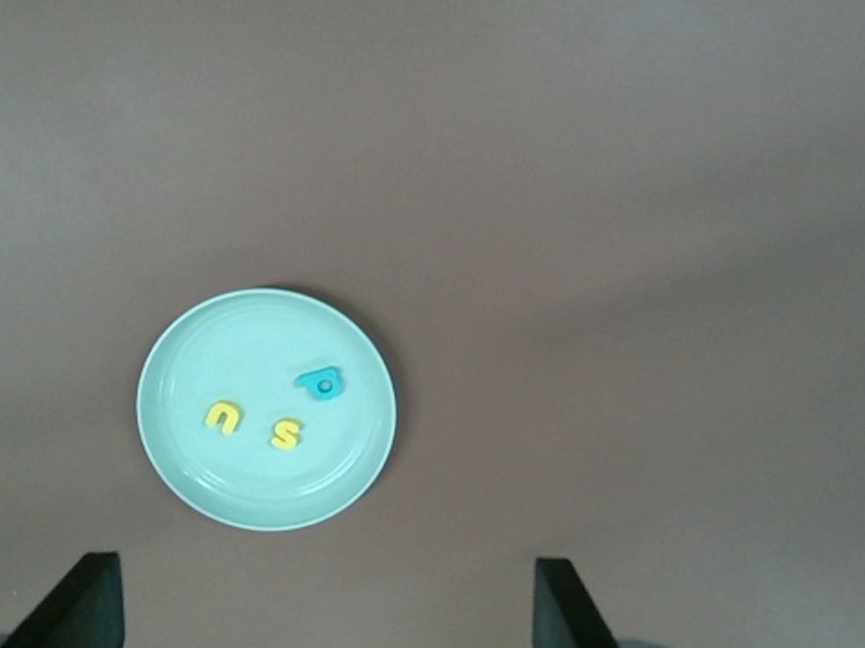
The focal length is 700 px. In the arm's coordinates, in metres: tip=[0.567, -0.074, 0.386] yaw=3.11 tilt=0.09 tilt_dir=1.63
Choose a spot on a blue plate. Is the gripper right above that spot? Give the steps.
Blue plate: at (265, 404)
Spot straight below the gripper: (357, 292)
Error right in the image: about -0.075 m
Error up in the image: about -0.089 m
Image right, in the arm's axes = (cos(yaw), sin(yaw)) = (cos(3.11), sin(3.11)) = (-1.000, 0.032)
Image up, in the arm's axes = (-sin(yaw), cos(yaw)) = (-0.032, -1.000)
Move = error right * image right + error up * image up = -0.075 * (-1.000, 0.032) + (-0.089) * (-0.032, -1.000) = (0.078, 0.087) m
Goal = tip + move = (0.567, -0.074) + (0.078, 0.087) = (0.645, 0.013) m
Length of the move = sqrt(0.078^2 + 0.087^2) = 0.117 m
Lined up (within 0.02 m)? 0.117 >= 0.02, so no
